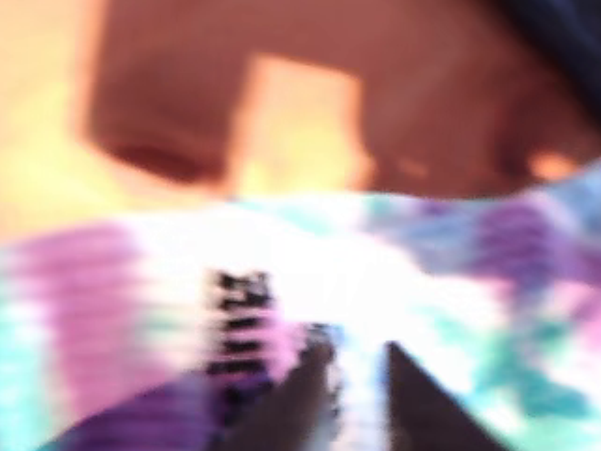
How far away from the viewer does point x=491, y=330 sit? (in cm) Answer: About 19.0 cm.
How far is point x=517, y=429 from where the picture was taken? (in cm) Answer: About 18.8 cm.
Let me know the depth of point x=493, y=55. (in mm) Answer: About 238 mm.
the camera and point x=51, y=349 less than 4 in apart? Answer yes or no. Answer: No.
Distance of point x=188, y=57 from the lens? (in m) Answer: About 0.200 m.
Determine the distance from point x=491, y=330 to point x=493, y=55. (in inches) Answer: About 3.4 in.
